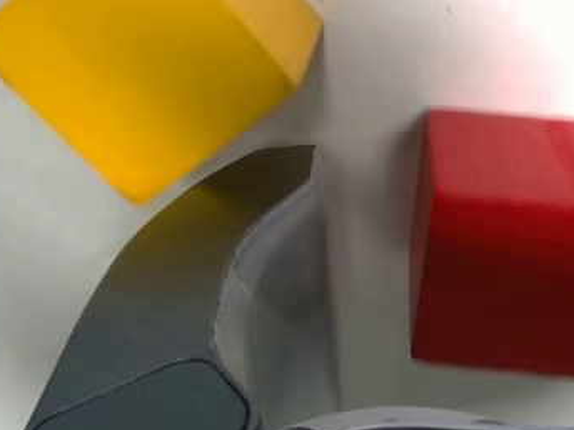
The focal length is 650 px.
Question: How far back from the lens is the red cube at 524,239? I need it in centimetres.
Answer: 10.8 cm

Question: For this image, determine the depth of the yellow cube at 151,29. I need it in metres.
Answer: 0.104 m

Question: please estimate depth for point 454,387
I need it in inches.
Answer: 7.3 in

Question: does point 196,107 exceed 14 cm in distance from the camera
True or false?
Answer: false

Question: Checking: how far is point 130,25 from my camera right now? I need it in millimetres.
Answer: 104 mm

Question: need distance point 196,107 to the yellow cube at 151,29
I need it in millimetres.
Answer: 14 mm

